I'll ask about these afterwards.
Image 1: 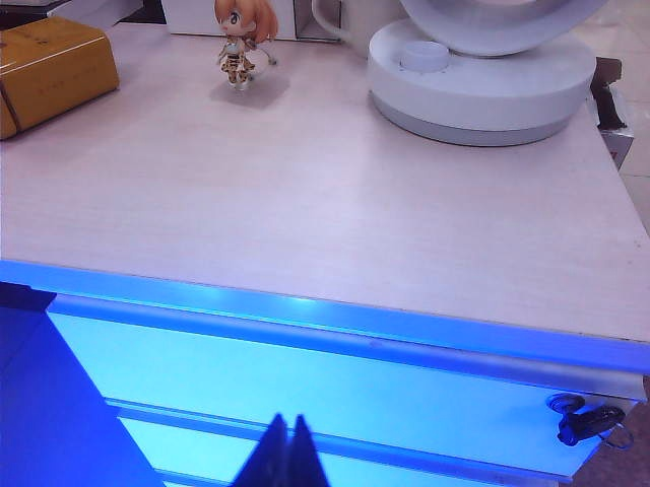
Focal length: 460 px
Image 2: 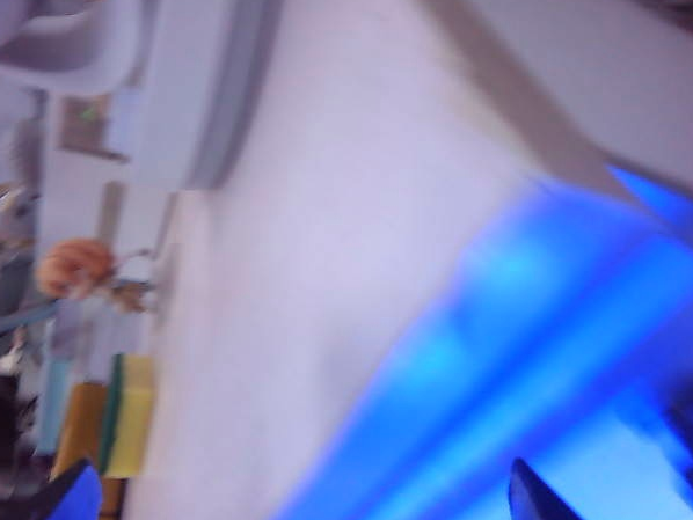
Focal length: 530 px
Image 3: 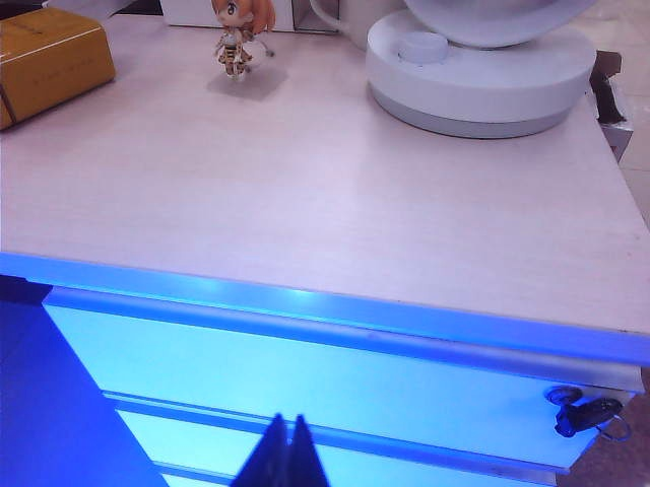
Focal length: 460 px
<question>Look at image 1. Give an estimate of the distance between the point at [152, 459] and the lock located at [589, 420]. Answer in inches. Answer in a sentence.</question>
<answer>The distance of the point at [152, 459] from the lock located at [589, 420] is about 18 inches.</answer>
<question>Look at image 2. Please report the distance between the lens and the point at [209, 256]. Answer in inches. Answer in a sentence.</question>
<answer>Measured from the camera, the point at [209, 256] is 12 inches away.</answer>
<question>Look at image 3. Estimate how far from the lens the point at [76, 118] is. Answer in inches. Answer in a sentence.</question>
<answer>Measured from the camera, the point at [76, 118] is 17 inches away.</answer>
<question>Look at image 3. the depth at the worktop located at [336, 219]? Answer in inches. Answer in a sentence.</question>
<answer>The distance from the camera to the worktop located at [336, 219] is 13 inches.</answer>
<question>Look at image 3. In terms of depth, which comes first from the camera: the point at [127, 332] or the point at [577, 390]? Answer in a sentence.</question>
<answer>In the depth comparison of the point at [127, 332] and the point at [577, 390], the closer one is the point at [577, 390].</answer>
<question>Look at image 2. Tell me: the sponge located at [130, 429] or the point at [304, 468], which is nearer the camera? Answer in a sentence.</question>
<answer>Of the sponge located at [130, 429] and the point at [304, 468], the shallower in depth is the point at [304, 468].</answer>
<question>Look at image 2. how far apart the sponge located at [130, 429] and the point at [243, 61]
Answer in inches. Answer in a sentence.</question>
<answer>The 3D distance between the sponge located at [130, 429] and the point at [243, 61] comes to 12 inches.</answer>
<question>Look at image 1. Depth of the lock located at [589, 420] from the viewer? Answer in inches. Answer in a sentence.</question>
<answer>The lock located at [589, 420] has a depth from the camera of 12 inches.</answer>
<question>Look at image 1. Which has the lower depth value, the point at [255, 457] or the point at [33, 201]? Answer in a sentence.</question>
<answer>Checking the point at [255, 457] against the point at [33, 201], the one with less depth is the point at [255, 457].</answer>
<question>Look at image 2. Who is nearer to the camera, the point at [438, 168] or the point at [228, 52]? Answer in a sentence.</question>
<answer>Comparing the point at [438, 168] with the point at [228, 52], the nearer to the camera is the point at [438, 168].</answer>
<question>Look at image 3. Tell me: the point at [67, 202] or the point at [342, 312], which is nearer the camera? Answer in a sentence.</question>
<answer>Of the point at [67, 202] and the point at [342, 312], the camera is closer to the point at [342, 312].</answer>
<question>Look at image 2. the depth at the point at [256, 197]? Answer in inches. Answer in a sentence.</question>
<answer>The range from the camera to the point at [256, 197] is 9 inches.</answer>
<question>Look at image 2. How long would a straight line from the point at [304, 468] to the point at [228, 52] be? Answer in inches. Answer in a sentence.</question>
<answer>The point at [304, 468] and the point at [228, 52] sit about 8 inches from each other.</answer>
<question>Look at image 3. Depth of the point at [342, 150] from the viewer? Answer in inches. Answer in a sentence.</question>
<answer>The photo places the point at [342, 150] at a depth of 15 inches.</answer>
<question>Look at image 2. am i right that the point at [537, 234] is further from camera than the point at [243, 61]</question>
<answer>No.</answer>
